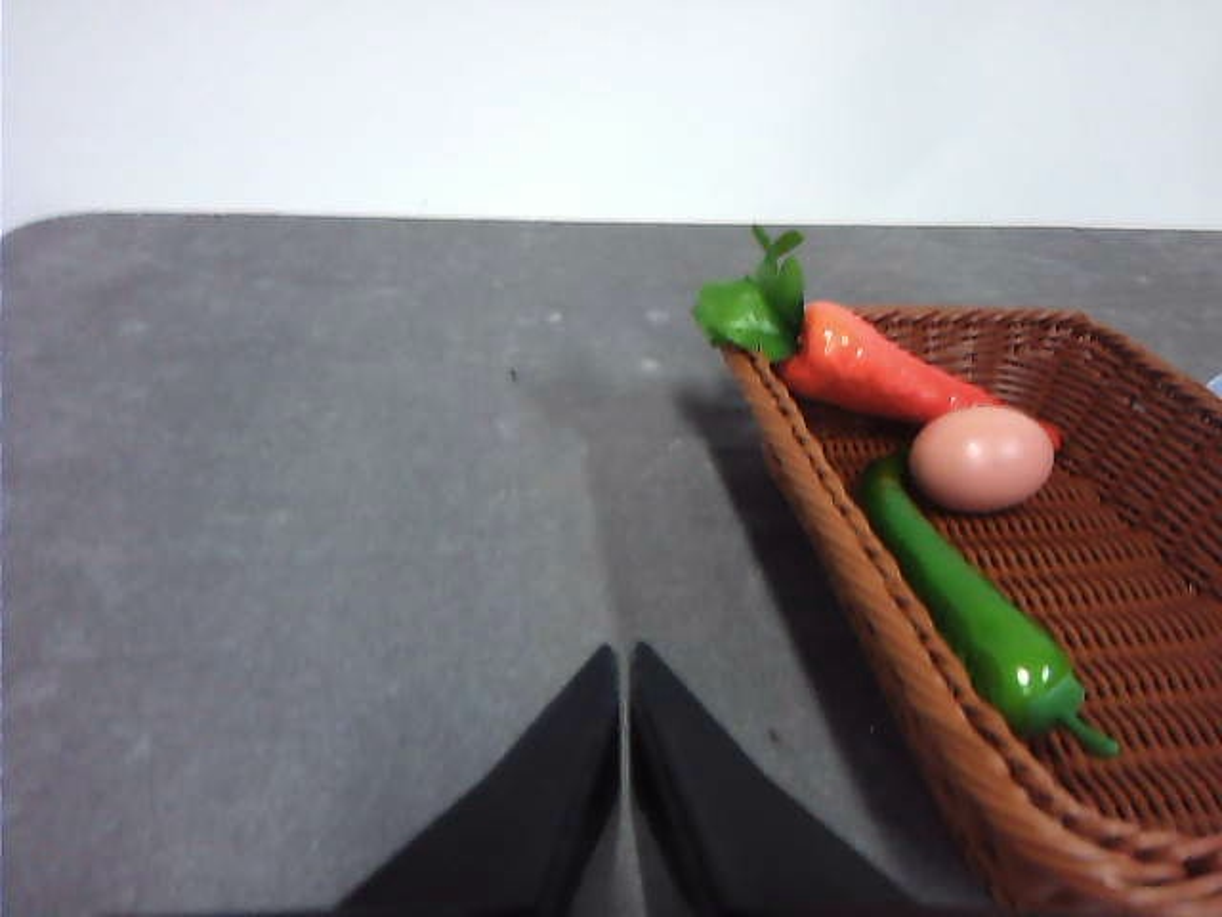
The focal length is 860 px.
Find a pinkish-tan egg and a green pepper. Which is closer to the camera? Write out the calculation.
Pinkish-tan egg: at (978, 459), depth ≈ 34.7 cm
Green pepper: at (1020, 669), depth ≈ 25.0 cm
Compare the depths: 25.0 < 34.7
Closer to the camera: green pepper
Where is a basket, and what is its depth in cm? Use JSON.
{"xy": [1110, 554], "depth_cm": 35.3}
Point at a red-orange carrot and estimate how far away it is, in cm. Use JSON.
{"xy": [846, 363], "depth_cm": 37.2}
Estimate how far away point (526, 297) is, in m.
0.58
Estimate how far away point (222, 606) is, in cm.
31.4
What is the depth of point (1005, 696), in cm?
24.9
